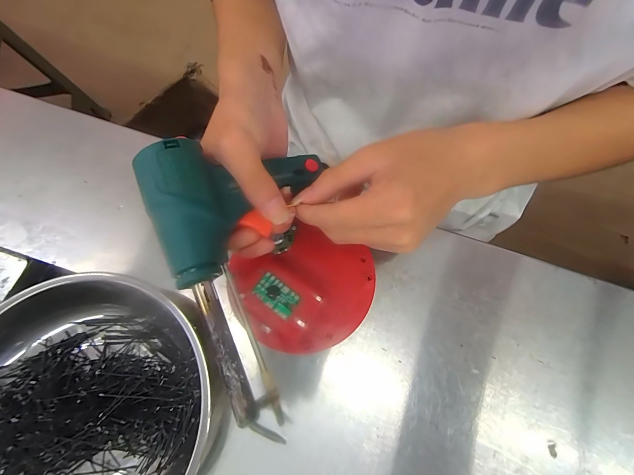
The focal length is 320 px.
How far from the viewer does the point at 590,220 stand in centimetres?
121.5

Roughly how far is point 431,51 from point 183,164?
20.2 cm

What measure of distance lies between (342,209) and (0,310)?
260 millimetres

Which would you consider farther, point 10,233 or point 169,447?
point 10,233

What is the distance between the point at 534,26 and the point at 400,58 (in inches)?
3.51

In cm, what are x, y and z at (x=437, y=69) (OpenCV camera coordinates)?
(9.8, -13.7, 25.9)

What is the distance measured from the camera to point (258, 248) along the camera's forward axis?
0.741ft

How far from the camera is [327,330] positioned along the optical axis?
260mm

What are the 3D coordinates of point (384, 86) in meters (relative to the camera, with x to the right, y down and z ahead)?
(0.060, -0.136, 0.284)

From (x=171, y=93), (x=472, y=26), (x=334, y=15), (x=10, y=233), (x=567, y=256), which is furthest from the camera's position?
(x=567, y=256)

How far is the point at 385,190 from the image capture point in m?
0.190

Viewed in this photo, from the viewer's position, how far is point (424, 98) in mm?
291

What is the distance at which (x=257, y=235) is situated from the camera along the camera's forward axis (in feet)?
0.735

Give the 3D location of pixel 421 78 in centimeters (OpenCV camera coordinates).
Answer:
(8.9, -13.5, 27.0)

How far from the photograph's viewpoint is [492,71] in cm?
24.5

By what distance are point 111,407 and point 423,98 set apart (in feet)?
1.140

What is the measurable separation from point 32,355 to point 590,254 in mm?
1501

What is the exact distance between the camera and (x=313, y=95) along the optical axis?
0.336 metres

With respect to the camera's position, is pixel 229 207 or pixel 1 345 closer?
pixel 229 207

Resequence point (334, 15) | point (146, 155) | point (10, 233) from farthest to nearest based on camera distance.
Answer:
point (10, 233) → point (334, 15) → point (146, 155)

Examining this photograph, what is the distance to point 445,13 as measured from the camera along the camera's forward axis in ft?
0.690

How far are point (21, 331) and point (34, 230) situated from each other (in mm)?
98

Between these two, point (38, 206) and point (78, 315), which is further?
point (38, 206)
